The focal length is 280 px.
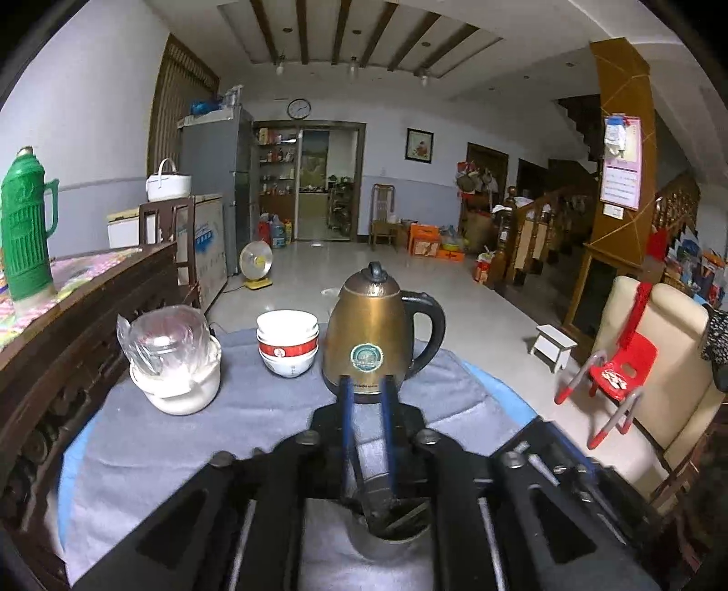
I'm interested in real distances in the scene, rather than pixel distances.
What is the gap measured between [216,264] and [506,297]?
9.546ft

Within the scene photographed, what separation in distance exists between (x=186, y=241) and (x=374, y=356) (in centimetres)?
145.9

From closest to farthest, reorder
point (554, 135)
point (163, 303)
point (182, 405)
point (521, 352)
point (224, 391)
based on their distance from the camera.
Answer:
point (182, 405)
point (224, 391)
point (163, 303)
point (521, 352)
point (554, 135)

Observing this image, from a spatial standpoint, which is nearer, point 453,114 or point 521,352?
point 521,352

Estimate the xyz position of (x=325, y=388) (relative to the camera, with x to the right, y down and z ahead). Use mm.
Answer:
(-71, 143, 509)

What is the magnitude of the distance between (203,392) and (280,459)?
1.370 ft

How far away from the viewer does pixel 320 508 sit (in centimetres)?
29.0

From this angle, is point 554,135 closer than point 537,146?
Yes

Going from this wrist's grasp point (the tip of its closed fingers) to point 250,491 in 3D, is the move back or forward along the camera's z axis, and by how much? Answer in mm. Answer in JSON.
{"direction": "back", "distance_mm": 68}

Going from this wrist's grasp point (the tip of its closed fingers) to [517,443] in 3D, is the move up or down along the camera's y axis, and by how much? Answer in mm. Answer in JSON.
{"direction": "down", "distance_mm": 47}

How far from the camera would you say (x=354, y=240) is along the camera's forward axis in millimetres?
4642

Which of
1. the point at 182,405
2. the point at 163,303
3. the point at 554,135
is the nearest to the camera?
the point at 182,405

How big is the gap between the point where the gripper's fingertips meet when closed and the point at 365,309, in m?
0.306

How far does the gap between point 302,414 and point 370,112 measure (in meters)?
4.644

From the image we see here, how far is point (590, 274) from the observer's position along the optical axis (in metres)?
1.698

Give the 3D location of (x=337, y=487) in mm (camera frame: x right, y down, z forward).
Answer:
(-7, 48, 65)

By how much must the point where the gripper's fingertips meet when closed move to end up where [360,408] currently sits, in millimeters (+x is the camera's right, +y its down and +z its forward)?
(-5, 134, 339)

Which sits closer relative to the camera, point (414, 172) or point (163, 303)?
point (163, 303)

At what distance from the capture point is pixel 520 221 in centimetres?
259.9

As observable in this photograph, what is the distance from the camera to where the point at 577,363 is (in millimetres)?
1690

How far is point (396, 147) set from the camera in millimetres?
3977

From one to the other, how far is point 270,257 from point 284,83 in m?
3.171

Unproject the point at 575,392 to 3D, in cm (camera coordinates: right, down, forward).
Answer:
(138.5, 52.1, 138.0)

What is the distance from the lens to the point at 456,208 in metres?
4.569

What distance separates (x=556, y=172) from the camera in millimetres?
4023

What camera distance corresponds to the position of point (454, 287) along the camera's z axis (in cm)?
295.6

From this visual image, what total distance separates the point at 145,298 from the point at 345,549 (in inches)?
28.67
